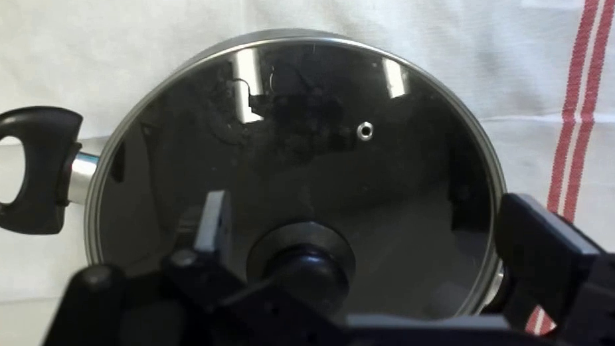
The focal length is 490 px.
- What is the depth value of point (x=254, y=202)? Answer in centimetres. Roughly is fine. Tell me briefly.
- About 27cm.
- From this vantage point, how far off is point (x=352, y=24)? Answer in centimetres. Roughly is fine. Tell me briefly.
- It's about 36cm away.
- camera to point (x=157, y=115) distance pls
Answer in centimetres. Roughly is fine. Tell me briefly.
- 26cm from the camera.
